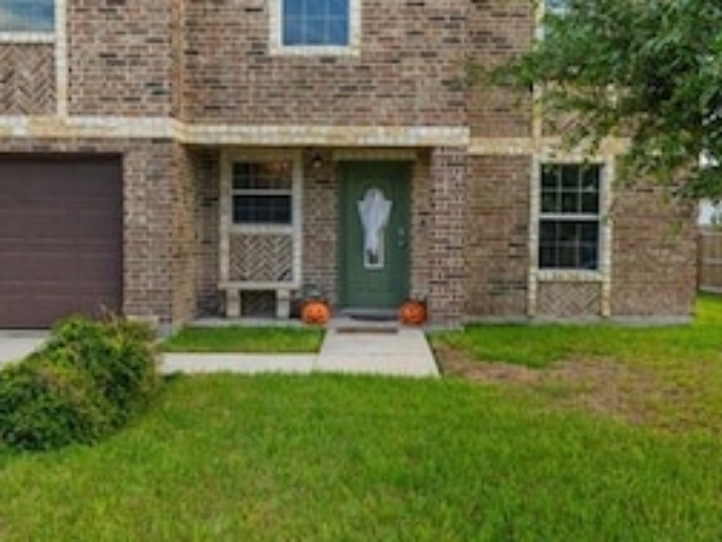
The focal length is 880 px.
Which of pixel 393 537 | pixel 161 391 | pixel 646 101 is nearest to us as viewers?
pixel 393 537

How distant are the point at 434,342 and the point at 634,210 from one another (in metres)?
4.12

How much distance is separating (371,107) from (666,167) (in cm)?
694

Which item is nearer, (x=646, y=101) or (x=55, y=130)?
(x=646, y=101)

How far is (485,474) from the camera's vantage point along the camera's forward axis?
508 cm

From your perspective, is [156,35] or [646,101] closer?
[646,101]

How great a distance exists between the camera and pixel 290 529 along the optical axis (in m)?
4.18

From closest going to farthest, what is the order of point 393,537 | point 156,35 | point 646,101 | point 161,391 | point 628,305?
1. point 393,537
2. point 646,101
3. point 161,391
4. point 156,35
5. point 628,305

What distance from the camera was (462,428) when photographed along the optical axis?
618 centimetres

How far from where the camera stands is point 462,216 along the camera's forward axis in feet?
38.2

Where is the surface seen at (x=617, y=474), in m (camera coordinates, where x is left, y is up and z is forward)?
(-1.50, -1.20, 5.13)

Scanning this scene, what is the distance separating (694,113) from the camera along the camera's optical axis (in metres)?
4.36

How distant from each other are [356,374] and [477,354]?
2.05 m

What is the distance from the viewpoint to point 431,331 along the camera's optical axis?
11456mm

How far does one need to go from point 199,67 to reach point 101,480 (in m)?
7.76

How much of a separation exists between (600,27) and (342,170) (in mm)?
7962

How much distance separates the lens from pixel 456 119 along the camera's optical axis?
1148cm

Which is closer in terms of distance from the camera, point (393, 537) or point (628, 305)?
point (393, 537)

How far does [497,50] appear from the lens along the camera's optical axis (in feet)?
41.0

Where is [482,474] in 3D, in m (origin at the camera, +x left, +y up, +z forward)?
(-0.71, -1.19, 5.08)

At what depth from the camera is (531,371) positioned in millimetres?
8841

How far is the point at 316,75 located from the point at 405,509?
8.08 m

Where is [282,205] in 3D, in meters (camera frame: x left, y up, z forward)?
(1.13, 0.93, 12.50)
